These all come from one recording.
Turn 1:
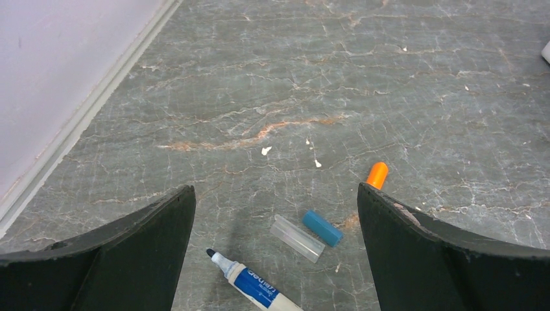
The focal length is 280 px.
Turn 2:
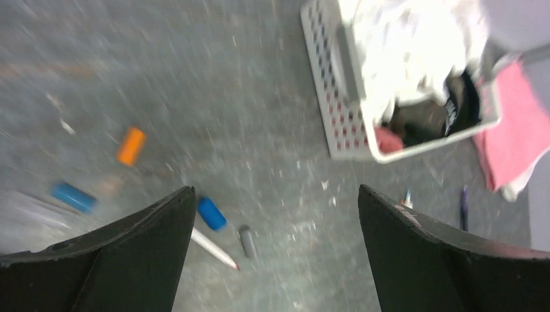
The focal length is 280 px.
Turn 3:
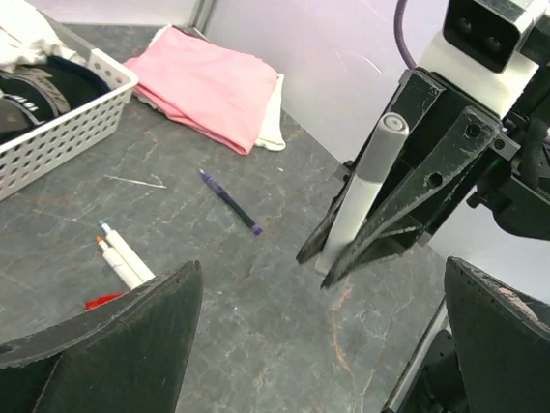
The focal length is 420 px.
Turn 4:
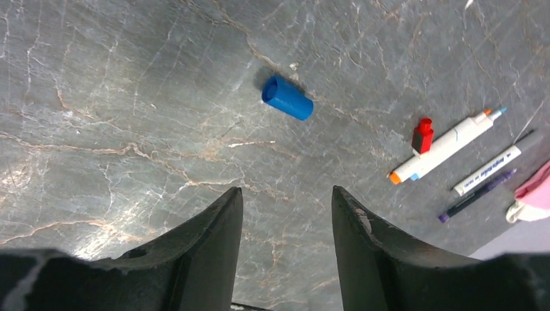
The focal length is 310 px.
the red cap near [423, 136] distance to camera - 10.0 inches
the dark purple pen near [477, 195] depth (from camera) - 15.7 inches
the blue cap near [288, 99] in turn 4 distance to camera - 7.0 inches
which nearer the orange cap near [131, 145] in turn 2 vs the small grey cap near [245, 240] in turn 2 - The orange cap
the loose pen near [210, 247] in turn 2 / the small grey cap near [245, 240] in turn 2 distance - 1.6 inches
